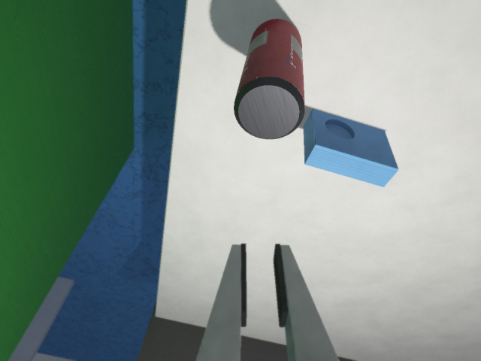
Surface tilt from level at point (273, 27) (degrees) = 90
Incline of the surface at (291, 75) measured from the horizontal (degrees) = 90
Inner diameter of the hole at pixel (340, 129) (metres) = 0.036
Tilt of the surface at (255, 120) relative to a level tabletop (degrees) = 0
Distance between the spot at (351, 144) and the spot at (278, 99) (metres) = 0.151
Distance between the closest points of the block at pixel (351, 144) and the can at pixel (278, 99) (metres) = 0.060
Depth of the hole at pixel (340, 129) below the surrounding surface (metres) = 0.006
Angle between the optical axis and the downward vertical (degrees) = 44
